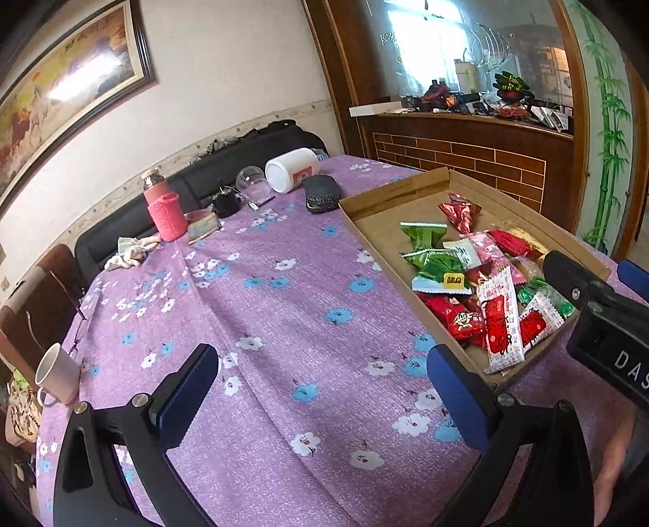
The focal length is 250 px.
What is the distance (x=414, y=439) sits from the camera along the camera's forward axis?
12.9 cm

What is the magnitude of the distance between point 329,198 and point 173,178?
1385 millimetres

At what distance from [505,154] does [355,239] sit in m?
0.78

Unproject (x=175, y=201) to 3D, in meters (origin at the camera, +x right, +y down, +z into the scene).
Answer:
(-0.363, -0.175, 0.521)

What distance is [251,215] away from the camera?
0.50 metres

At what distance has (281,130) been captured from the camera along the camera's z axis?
4.737ft

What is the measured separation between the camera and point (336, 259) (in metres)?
0.31

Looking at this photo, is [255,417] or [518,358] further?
[255,417]

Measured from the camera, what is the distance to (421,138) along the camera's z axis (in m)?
0.95

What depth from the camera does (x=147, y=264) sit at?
1.524 ft

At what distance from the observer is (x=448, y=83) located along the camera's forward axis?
817 millimetres

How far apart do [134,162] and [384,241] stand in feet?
5.78

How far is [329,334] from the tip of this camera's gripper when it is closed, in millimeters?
93

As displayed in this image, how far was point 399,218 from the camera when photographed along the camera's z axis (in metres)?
0.34

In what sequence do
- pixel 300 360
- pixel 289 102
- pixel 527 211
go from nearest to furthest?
pixel 300 360, pixel 527 211, pixel 289 102

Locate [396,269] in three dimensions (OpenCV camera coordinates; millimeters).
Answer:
(80, -3, 264)

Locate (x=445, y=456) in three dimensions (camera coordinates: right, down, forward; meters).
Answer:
(0.078, 0.117, 0.112)

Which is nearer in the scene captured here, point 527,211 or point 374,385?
point 374,385

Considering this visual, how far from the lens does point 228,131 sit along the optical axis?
143.2 centimetres

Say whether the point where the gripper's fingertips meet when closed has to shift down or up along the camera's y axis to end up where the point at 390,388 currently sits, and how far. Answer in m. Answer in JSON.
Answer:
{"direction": "down", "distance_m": 0.050}

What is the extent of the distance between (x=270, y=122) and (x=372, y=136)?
763 millimetres

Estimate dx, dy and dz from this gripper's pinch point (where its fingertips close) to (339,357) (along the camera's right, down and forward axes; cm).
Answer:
(1.4, 3.6, 6.8)

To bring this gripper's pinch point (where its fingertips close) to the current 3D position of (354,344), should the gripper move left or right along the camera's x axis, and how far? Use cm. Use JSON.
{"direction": "right", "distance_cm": 2.7}

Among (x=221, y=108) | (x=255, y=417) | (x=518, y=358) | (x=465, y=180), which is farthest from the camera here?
(x=221, y=108)

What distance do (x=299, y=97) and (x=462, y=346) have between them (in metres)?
1.96

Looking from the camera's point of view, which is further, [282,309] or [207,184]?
[207,184]

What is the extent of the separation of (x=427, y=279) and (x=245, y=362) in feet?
0.58
